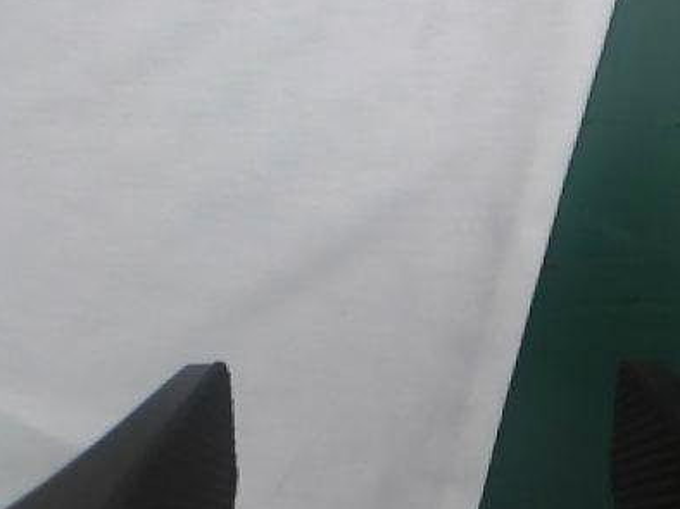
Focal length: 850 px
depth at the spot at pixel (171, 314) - 22.6 cm.
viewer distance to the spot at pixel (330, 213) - 20.7 cm.
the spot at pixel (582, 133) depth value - 18.9 cm.
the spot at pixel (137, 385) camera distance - 23.2 cm.
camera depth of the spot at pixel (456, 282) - 19.6 cm.
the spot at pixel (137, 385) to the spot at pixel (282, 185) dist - 6.8 cm.
